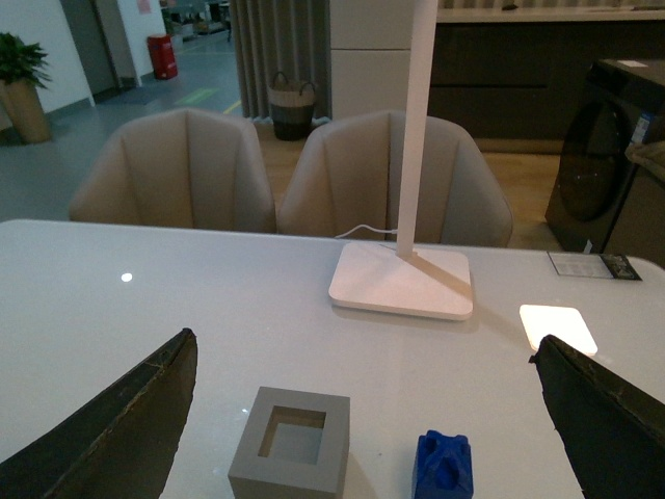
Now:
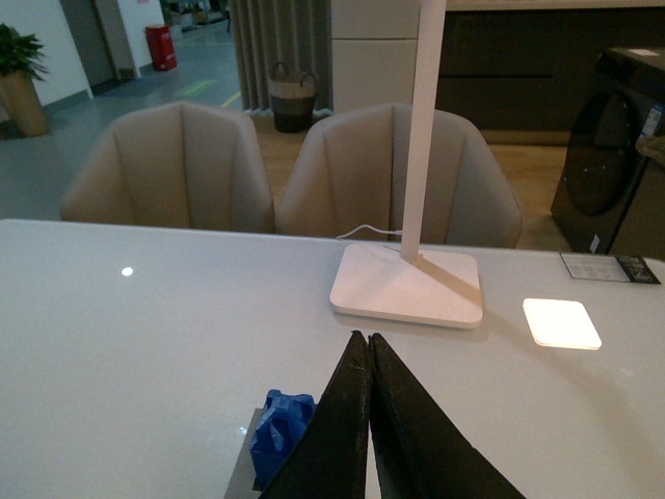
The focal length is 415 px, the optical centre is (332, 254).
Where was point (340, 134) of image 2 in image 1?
[338, 139]
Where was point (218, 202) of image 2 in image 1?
[221, 204]
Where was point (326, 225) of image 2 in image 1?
[325, 226]
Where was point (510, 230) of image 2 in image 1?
[501, 230]
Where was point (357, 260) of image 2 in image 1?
[355, 257]
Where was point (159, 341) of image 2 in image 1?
[166, 331]
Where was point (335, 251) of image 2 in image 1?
[333, 249]
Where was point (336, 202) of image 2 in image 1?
[334, 204]
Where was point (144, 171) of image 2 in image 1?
[150, 173]
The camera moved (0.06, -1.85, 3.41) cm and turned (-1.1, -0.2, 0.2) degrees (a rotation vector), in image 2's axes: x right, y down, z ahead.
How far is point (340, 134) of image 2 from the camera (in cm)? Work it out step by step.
Match in image 1: (338, 139)
Lens distortion: small
Corrected for the turn = (338, 139) rotated by (1.1, 0.2, -0.2) degrees = (339, 130)
Shift in y = 130 - 134 = -4 px, too small to triangulate
Depth ≈ 87.1 cm
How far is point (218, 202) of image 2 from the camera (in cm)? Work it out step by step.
Match in image 1: (221, 204)
Lens distortion: small
Corrected for the turn = (221, 204) rotated by (1.1, 0.2, -0.2) degrees = (222, 196)
Shift in y = 196 - 202 = -6 px, too small to triangulate
Depth ≈ 93.3 cm
